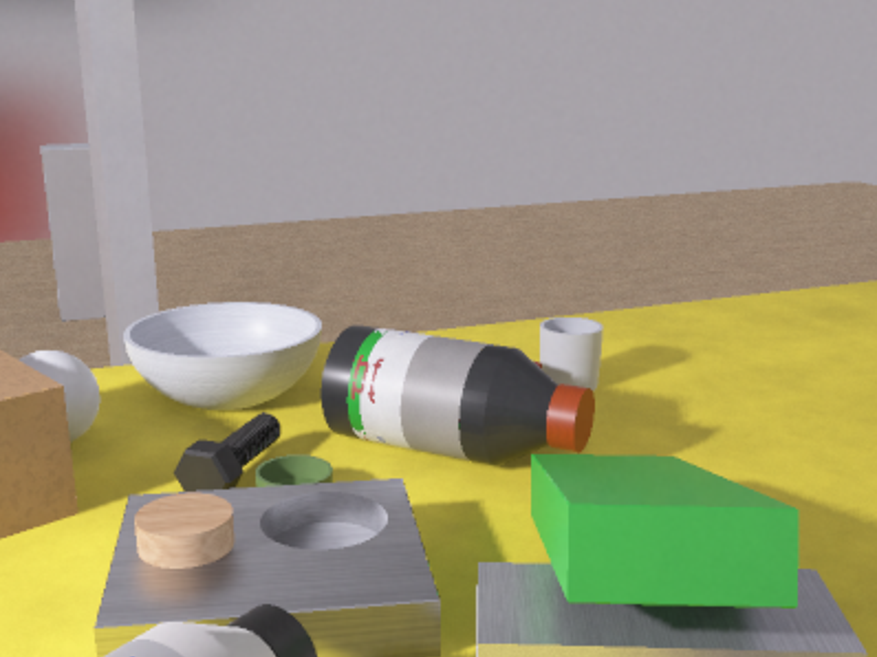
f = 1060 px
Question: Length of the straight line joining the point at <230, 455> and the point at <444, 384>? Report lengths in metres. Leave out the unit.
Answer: 0.101

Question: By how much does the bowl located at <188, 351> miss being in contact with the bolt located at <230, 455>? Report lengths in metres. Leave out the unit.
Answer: 0.033

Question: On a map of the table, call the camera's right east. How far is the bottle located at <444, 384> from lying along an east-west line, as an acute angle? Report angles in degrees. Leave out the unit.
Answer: 26

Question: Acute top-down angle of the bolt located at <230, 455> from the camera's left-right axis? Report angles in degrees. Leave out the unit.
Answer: 72

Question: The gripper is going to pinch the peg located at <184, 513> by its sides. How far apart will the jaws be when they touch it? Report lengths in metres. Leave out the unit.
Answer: 0.035

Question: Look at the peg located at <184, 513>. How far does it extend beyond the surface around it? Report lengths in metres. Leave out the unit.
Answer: 0.013

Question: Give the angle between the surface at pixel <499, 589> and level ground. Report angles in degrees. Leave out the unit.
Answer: 0

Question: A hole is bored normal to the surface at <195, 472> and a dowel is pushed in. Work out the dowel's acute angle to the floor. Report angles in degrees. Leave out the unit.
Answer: 0

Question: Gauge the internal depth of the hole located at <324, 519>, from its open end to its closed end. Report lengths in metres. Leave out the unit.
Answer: 0.014

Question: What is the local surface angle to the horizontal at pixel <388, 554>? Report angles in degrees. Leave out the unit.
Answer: 0

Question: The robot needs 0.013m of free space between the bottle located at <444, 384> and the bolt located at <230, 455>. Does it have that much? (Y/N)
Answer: Y

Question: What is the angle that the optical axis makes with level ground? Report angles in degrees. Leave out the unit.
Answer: 17

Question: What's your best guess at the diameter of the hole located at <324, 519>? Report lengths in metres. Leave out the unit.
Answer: 0.049

